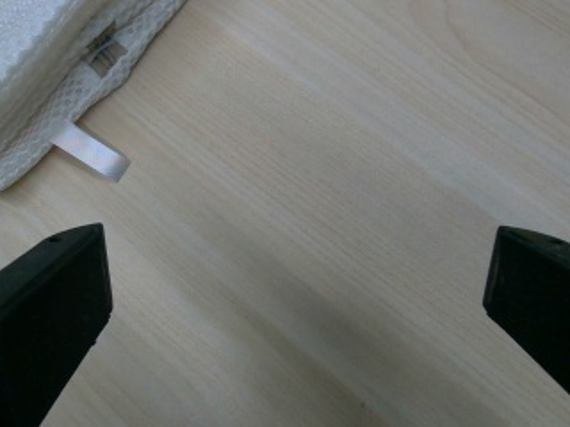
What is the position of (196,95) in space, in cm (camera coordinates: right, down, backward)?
(-3.7, -4.9, -15.8)

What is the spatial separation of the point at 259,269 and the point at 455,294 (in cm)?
7.1

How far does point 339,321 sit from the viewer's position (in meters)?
0.14

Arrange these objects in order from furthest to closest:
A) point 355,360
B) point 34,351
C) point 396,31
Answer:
point 396,31 → point 355,360 → point 34,351

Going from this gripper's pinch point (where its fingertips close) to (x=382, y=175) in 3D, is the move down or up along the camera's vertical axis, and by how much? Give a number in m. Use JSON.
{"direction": "up", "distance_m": 0.021}

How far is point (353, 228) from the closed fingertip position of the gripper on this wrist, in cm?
4.1

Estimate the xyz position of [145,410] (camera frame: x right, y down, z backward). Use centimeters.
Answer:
(-5.1, 7.2, -13.7)

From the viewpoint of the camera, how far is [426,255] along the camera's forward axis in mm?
143

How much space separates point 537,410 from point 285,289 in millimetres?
92

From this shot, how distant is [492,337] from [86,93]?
179 mm

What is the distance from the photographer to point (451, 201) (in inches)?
5.77

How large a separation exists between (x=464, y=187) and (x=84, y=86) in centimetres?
15.3

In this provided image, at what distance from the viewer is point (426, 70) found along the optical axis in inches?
6.14

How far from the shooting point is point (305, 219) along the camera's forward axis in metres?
0.15

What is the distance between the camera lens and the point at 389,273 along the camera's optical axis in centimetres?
14.3

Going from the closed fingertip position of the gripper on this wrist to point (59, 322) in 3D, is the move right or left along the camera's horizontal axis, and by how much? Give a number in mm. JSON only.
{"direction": "left", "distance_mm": 43}

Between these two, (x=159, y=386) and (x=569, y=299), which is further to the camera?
(x=159, y=386)

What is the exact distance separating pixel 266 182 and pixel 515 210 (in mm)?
92

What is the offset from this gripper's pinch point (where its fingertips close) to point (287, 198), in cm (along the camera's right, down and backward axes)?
(-0.1, -1.2, -3.6)

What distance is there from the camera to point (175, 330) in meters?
0.14

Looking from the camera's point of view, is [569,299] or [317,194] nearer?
[569,299]

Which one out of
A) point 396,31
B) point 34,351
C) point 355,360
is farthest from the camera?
point 396,31

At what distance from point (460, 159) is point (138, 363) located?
143 mm

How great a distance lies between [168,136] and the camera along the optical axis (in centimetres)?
15.6

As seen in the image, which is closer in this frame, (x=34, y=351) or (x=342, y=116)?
(x=34, y=351)

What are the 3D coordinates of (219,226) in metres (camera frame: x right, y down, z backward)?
(-0.025, 0.005, -0.148)

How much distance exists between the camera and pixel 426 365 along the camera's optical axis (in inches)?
5.38
